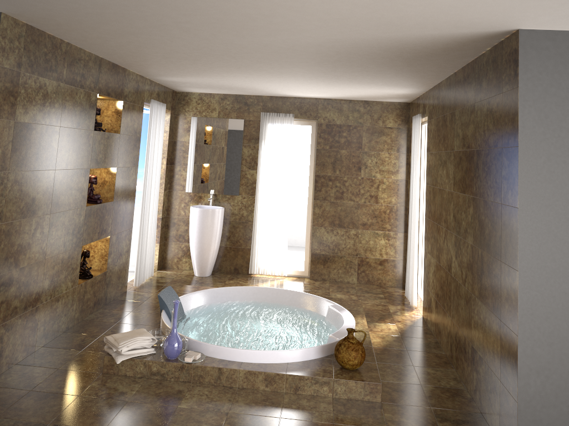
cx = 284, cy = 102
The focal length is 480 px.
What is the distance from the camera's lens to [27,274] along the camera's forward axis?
3.65 m

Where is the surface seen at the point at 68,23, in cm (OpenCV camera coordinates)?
(-154, -57, 343)

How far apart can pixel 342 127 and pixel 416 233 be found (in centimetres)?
178

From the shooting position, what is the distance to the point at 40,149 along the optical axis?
3.73 meters

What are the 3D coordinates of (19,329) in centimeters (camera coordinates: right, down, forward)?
(-198, 170, 358)

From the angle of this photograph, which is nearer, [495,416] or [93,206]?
[495,416]

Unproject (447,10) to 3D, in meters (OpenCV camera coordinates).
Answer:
(0.90, -0.51, 2.66)

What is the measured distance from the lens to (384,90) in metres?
5.69

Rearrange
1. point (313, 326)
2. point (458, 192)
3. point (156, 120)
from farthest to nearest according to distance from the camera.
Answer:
1. point (156, 120)
2. point (313, 326)
3. point (458, 192)

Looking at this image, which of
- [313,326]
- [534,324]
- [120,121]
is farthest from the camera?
[120,121]

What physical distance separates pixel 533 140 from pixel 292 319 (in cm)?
298

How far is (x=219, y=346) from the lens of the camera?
358cm

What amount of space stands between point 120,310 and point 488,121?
13.0ft

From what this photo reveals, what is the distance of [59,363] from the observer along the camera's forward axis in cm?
361

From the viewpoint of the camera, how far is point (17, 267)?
11.6ft

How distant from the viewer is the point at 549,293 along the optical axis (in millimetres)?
2727

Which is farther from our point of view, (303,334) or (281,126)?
(281,126)

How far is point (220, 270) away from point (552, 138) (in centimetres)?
502

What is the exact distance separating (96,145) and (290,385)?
2750 mm

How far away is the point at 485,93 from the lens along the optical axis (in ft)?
11.4

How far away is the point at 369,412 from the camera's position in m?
3.16

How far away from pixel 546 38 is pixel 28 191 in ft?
12.2
